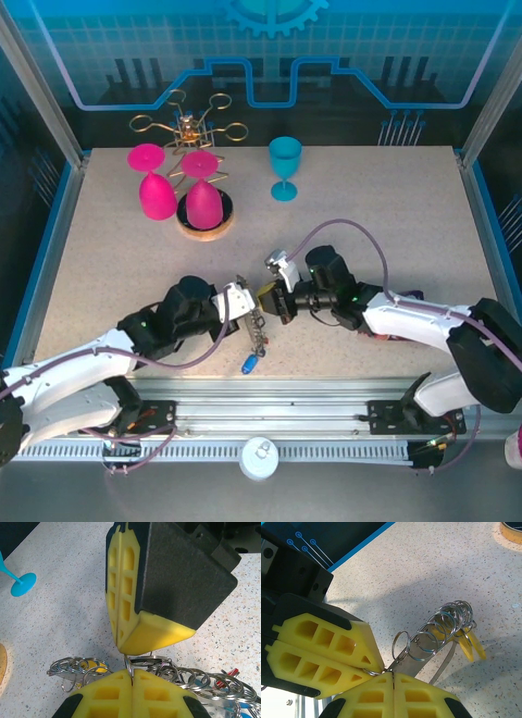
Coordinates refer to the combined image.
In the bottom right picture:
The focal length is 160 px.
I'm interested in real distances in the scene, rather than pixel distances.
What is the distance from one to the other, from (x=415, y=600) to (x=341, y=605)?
20.3 centimetres

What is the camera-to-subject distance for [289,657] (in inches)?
3.62

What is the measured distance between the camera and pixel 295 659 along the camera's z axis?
95 mm

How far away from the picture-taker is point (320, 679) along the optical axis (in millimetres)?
95

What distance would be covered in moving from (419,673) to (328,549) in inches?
21.32

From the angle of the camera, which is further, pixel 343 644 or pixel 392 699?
pixel 343 644

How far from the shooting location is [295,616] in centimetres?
8.7

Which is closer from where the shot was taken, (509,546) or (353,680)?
(353,680)

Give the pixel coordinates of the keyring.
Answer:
[432,636]

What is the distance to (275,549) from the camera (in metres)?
0.096

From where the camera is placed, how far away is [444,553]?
327 mm

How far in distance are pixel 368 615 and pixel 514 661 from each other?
0.249m

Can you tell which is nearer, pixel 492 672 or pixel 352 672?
pixel 352 672

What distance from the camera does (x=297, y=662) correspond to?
0.311 ft

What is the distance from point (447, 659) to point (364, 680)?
0.479 ft

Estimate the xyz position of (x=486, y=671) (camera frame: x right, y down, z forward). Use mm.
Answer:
(110, 58, 185)

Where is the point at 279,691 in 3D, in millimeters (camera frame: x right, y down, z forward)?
(-241, 149, 336)

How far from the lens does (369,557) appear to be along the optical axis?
0.468 meters
